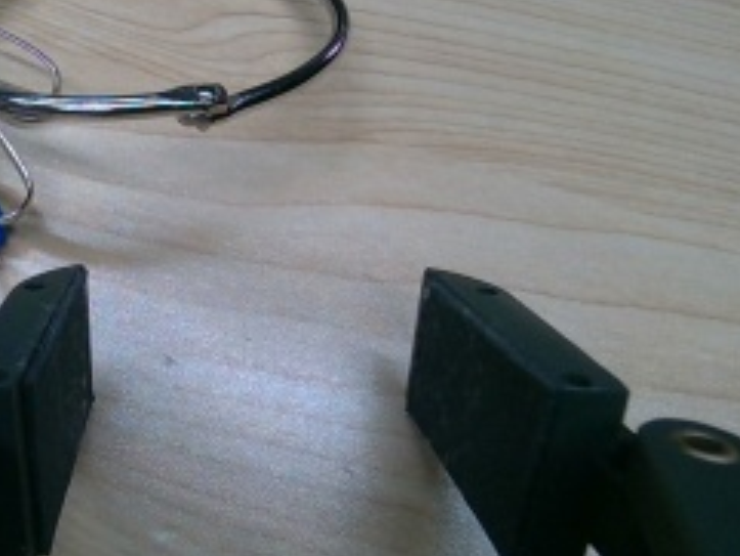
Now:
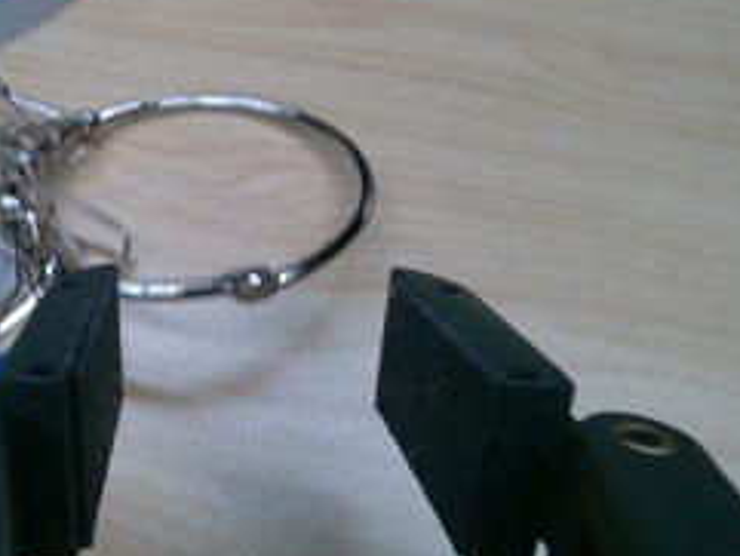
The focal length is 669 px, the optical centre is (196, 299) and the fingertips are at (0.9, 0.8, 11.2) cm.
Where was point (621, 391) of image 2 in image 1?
[623, 255]
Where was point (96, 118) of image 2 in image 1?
out of view
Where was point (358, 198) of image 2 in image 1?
[329, 38]
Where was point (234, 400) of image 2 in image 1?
[185, 258]
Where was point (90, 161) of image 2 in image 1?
[18, 1]
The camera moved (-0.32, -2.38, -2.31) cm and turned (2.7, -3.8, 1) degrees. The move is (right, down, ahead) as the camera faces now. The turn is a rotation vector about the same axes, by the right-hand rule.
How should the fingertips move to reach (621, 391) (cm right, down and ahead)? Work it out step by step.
Match in image 1: (623, 255)
Lens distortion: small
Corrected for the turn = (623, 255) rotated by (-2.7, 3.8, -1) degrees = (687, 277)
Disparity in y = 277 − 391 = -114 px
Pixels from centre = 277 − 299 = -22 px
Depth = (focal length × move down − pixels from centre × move ahead) ÷ disparity = (669 × (-2.38) − (-22) × (-2.31)) ÷ (-114) = (-1592.22 − 50.82) ÷ (-114) = -1643.04 ÷ (-114) = 14.4 cm
Right of the camera = (x − centre x) × depth ÷ focal length = (621 − 196) × 14.4 ÷ 669 = 9.1 cm
Down from the camera = (y − centre y) × depth ÷ focal length = (391 − 299) × 14.4 ÷ 669 = 2.0 cm
Offset = (right, down, depth) − fingertips = (9.1, 2.0, 14.4) − (0.9, 0.8, 11.2) = (8.2, 1.2, 3.2) cm
Between the fingers? no
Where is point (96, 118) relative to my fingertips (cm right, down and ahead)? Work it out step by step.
Match in image 1: out of view, so can't triangulate
Depth by eye ≈ 18.5 cm
Right of the camera = (x − centre x) × depth ÷ focal length = (96 − 196) × 18.5 ÷ 669 = -2.8 cm
Down from the camera = (y − centre y) × depth ÷ focal length = (118 − 299) × 18.5 ÷ 669 = -5.0 cm
Offset = (right, down, depth) − fingertips = (-2.8, -5.0, 18.5) − (0.9, 0.8, 11.2) = (-3.7, -5.8, 7.3) cm
Between the fingers? no
